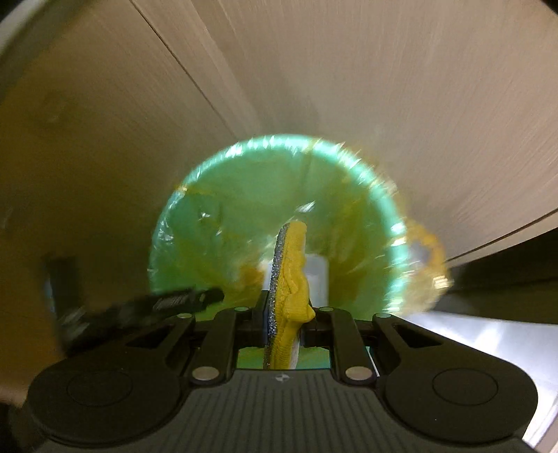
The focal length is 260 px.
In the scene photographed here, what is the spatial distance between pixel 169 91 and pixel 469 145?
294 millimetres

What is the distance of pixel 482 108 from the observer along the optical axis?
12.8 cm

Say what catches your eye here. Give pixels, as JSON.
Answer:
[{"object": "white tray", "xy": [317, 275]}, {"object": "yellow sponge", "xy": [293, 275]}, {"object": "bin", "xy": [244, 181]}]

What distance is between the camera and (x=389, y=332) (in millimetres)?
76

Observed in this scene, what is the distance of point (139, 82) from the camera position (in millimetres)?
190

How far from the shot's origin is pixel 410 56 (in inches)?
5.25

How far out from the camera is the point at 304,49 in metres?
0.186

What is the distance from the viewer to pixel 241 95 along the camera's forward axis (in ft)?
0.944

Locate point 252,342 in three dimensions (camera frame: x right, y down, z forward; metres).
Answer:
(-0.011, 0.038, 0.089)

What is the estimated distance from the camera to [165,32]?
0.563 feet

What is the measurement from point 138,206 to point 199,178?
85 millimetres

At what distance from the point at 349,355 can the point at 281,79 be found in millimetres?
273

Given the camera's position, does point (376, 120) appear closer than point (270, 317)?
No

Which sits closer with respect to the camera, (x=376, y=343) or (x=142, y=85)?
(x=376, y=343)

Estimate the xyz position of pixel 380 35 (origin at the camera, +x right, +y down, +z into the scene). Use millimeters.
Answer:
(67, -140, 130)

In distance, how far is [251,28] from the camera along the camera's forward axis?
0.184 m

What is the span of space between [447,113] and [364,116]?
0.300 ft

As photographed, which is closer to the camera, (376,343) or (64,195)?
(376,343)
